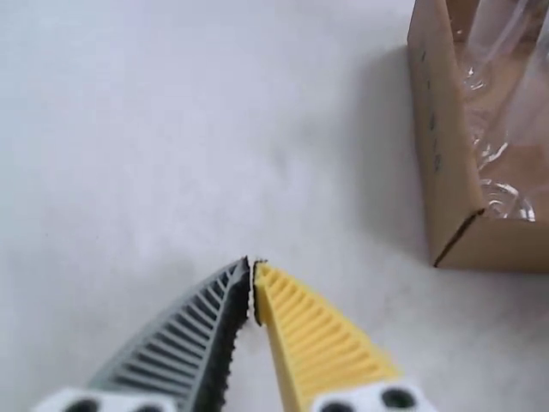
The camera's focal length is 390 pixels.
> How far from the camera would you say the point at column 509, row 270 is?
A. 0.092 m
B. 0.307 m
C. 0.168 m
C
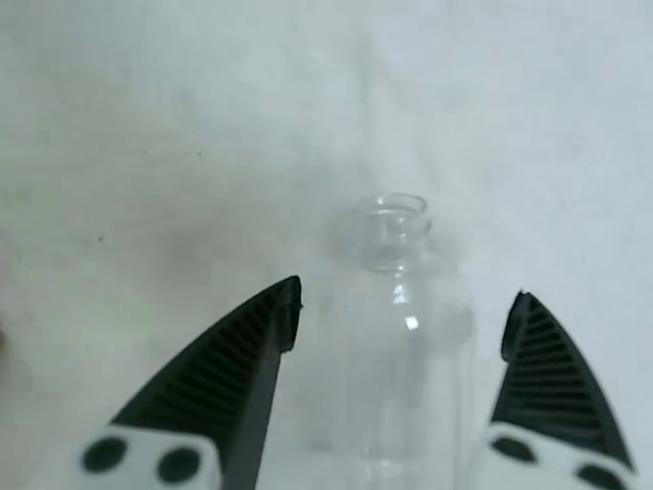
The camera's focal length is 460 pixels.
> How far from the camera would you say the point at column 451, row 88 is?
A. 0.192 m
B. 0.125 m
B
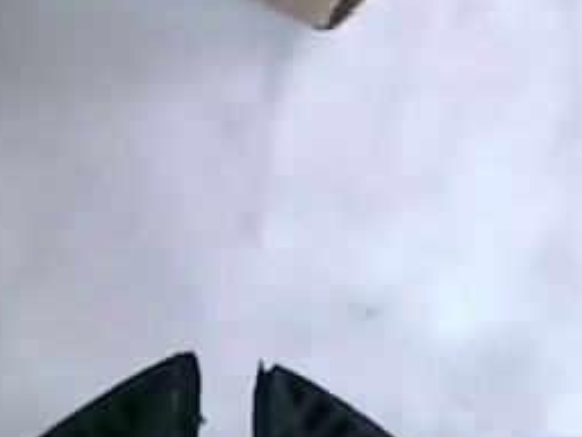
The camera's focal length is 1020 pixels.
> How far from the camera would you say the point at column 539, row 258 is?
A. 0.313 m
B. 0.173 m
B
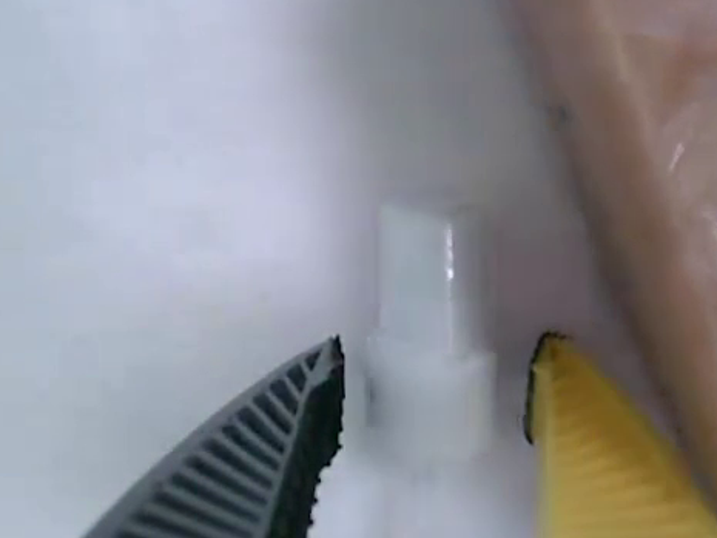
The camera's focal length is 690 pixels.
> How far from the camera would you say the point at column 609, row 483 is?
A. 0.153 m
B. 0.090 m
B
